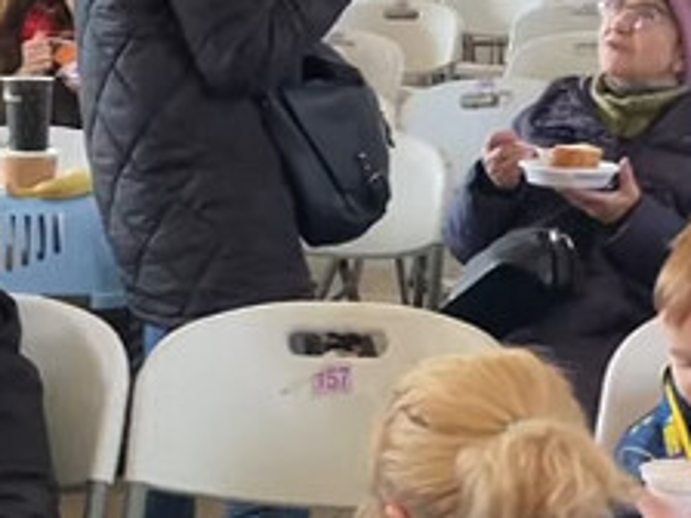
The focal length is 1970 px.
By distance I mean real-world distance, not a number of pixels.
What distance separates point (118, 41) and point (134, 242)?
12.7 inches

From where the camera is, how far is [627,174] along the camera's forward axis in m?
3.12

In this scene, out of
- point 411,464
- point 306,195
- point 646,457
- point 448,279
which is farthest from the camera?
point 448,279

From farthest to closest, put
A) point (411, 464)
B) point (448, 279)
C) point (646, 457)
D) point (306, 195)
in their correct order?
1. point (448, 279)
2. point (306, 195)
3. point (646, 457)
4. point (411, 464)

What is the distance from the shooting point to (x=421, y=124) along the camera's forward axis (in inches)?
189

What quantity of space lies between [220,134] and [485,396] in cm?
132

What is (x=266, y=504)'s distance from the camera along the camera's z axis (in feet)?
8.63

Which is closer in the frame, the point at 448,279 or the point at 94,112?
the point at 94,112

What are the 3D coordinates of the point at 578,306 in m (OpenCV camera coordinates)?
(0.38, 0.08, 3.19)

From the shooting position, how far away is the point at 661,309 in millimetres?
2333

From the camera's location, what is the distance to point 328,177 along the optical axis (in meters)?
3.12

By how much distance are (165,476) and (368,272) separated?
11.8 ft

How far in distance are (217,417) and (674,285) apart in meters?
0.66

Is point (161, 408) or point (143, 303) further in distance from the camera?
point (143, 303)

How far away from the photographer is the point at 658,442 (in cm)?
240

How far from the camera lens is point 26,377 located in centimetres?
249

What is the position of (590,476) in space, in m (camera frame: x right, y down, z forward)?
(0.21, 0.19, 1.72)

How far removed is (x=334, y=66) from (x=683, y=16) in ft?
1.90

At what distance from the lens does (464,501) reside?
1.71m

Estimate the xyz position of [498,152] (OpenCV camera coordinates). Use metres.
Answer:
(0.25, -0.17, 3.21)

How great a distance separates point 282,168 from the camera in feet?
10.2

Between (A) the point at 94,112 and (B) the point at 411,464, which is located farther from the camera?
(A) the point at 94,112

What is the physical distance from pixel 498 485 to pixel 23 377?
0.96m
